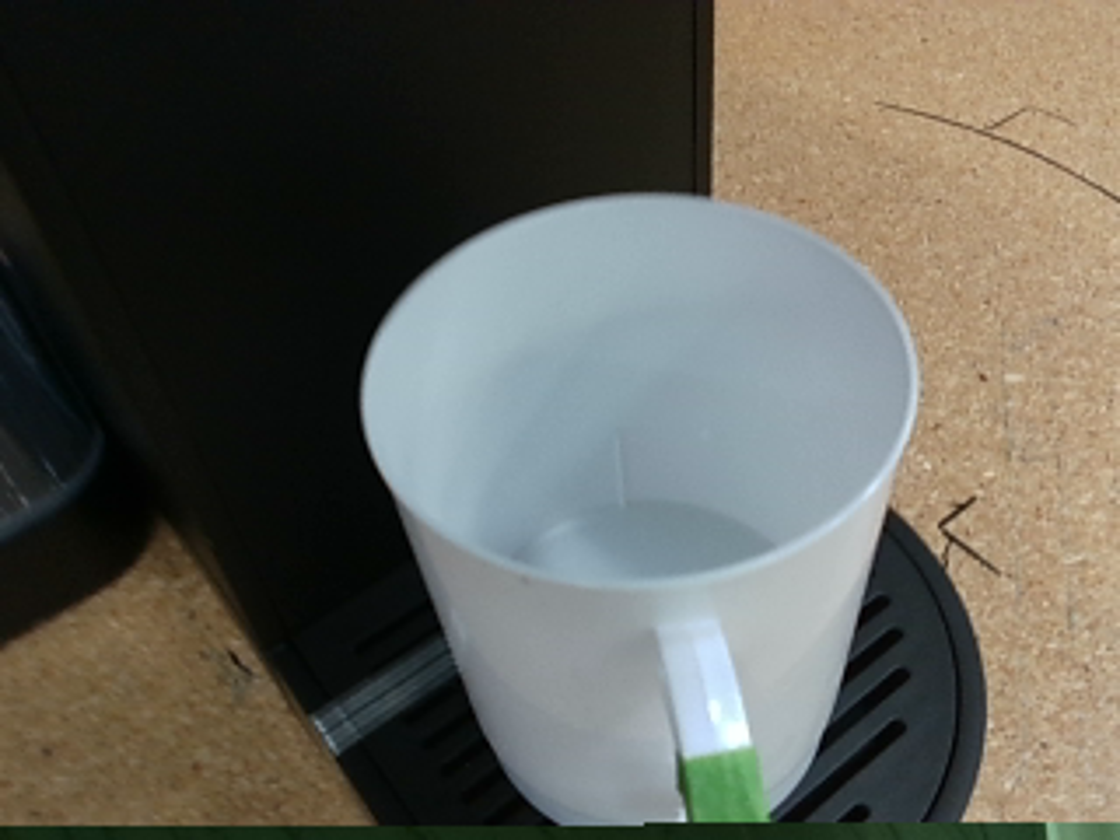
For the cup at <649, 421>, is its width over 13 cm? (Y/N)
N
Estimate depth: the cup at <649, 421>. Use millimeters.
198 mm
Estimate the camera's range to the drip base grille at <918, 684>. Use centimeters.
19.6 cm
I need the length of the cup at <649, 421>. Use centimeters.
10.2 cm
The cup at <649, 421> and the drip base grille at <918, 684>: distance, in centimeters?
6.8 cm
